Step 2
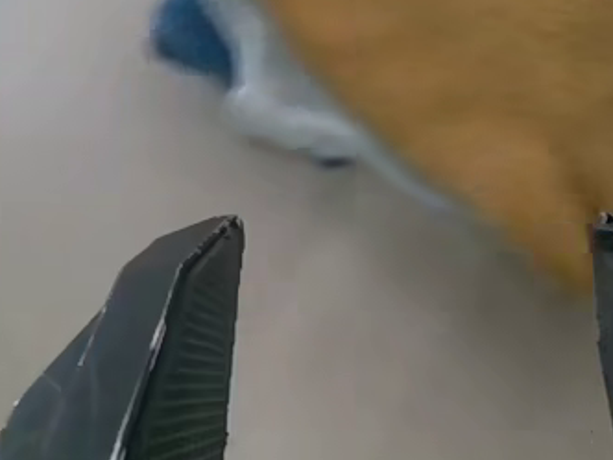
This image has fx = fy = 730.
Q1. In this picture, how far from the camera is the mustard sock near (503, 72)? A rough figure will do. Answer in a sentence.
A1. As far as I can tell, the mustard sock near (503, 72) is 20 cm from the camera.

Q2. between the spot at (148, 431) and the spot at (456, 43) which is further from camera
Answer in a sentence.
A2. Of the spot at (148, 431) and the spot at (456, 43), the more distant from the viewpoint is the spot at (456, 43).

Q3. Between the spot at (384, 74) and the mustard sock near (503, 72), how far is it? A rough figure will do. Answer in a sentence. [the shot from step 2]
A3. Measured point to point, the mustard sock near (503, 72) and the spot at (384, 74) are 3 cm apart.

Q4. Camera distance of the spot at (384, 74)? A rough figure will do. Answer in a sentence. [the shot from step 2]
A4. The spot at (384, 74) appears at a camera distance of 20 cm.

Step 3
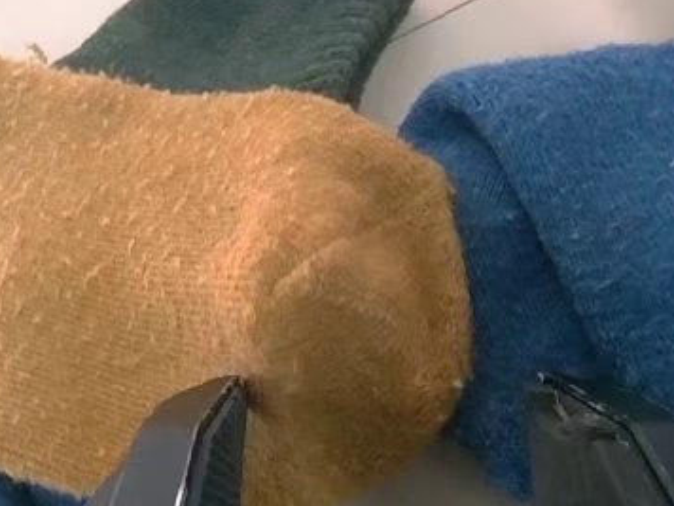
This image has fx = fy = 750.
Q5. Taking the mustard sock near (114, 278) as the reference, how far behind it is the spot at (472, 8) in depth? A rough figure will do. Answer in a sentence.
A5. Compared with the mustard sock near (114, 278), the spot at (472, 8) is farther from the lens by 5 cm.

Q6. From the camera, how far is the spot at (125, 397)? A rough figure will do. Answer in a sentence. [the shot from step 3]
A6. The image puts the spot at (125, 397) at a depth of 10 cm.

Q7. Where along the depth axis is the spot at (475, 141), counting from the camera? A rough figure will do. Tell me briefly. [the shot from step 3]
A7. The depth of the spot at (475, 141) is 12 cm.

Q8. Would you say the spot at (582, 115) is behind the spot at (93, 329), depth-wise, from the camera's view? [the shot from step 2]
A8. Yes.

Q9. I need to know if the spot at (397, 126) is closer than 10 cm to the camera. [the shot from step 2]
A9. No.

